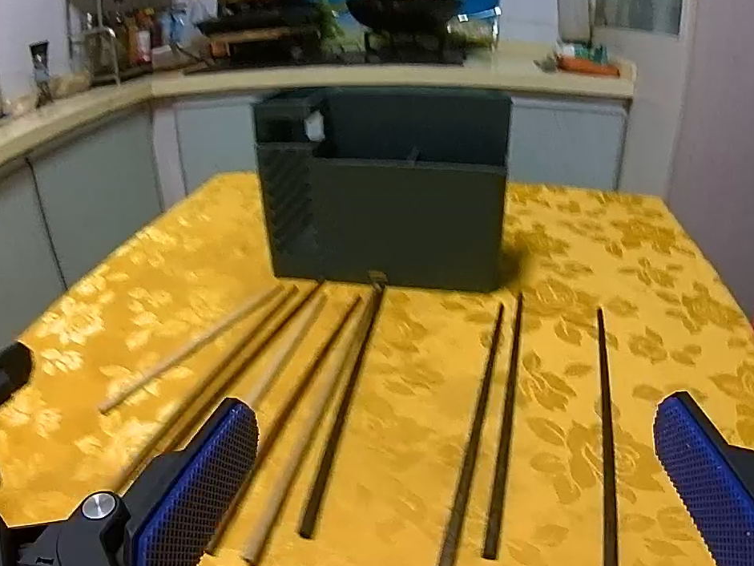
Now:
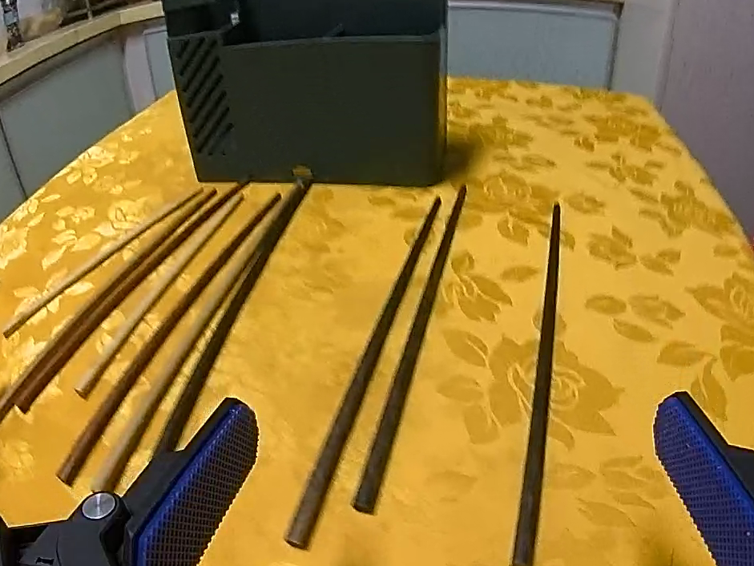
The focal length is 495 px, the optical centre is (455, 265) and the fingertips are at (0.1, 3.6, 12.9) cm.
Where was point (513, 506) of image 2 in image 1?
[599, 546]
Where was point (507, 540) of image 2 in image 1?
out of view
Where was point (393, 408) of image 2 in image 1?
[499, 480]
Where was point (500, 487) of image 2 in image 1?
[587, 533]
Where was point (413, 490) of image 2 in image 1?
[523, 540]
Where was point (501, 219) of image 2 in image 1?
[556, 323]
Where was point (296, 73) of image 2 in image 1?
[381, 191]
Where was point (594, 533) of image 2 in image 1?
[658, 561]
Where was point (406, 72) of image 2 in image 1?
[478, 197]
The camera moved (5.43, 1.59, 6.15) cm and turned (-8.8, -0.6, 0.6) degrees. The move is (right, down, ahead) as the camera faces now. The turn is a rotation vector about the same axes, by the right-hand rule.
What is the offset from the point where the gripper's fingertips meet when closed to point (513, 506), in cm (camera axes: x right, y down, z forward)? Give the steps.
In image 1: (599, 546)
Lens distortion: too large to triangulate
Depth: about 17.0 cm
Right of the camera: about 2.2 cm
Down from the camera: about 9.1 cm
Offset = (right, down, depth) - fingertips = (2.2, 9.1, 17.0) - (0.1, 3.6, 12.9) = (2.1, 5.5, 4.1) cm
Is that point where the fingertips would close? no
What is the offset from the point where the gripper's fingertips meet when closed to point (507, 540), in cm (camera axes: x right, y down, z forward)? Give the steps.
In image 1: out of view, so can't triangulate
Depth: about 15.9 cm
Right of the camera: about 1.9 cm
Down from the camera: about 10.0 cm
Offset = (right, down, depth) - fingertips = (1.9, 10.0, 15.9) - (0.1, 3.6, 12.9) = (1.8, 6.4, 3.0) cm
Is that point where the fingertips would close? no
